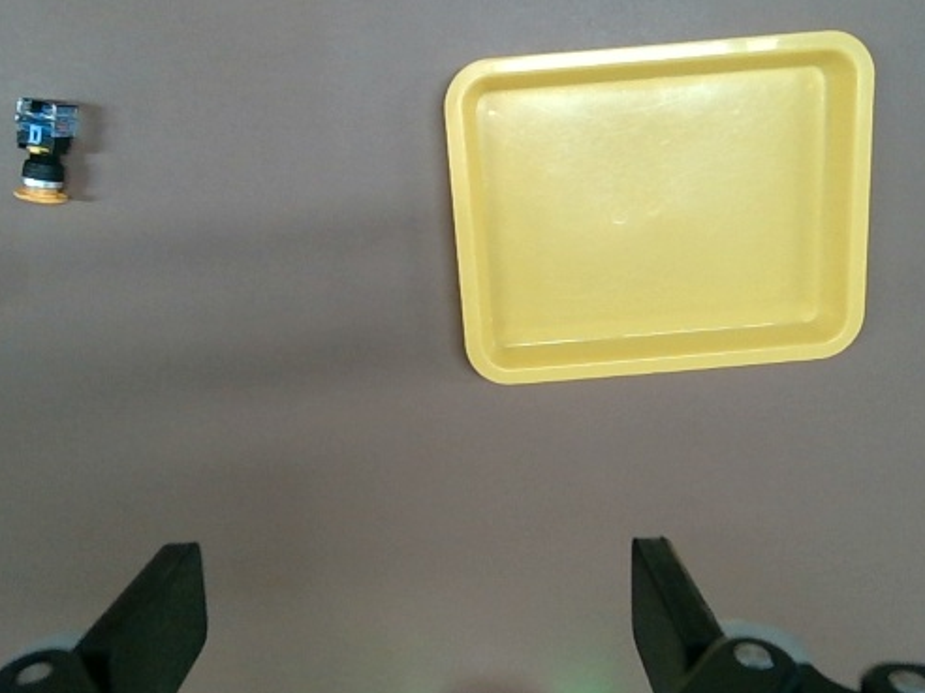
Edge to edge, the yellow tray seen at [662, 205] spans 33.3 centimeters.
